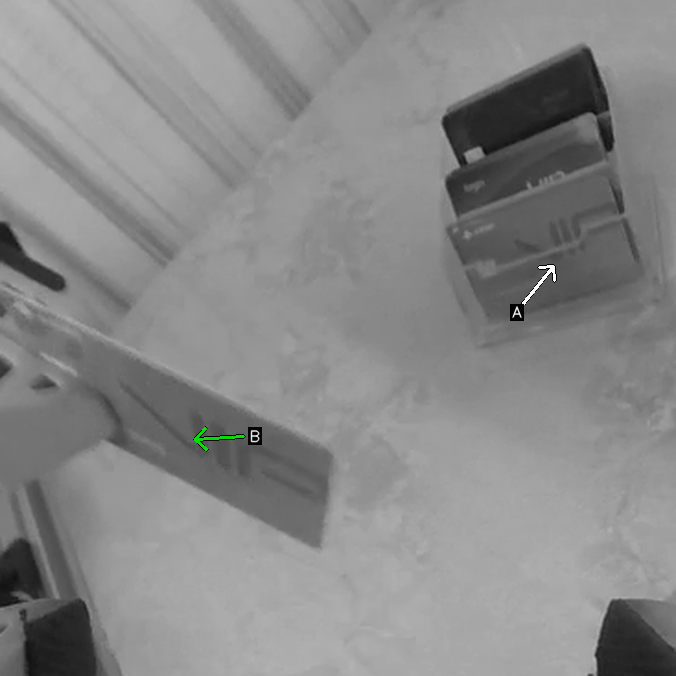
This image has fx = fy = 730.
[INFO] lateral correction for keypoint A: Right by 11.1 cm
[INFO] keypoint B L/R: Left
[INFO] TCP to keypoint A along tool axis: 30.5 cm
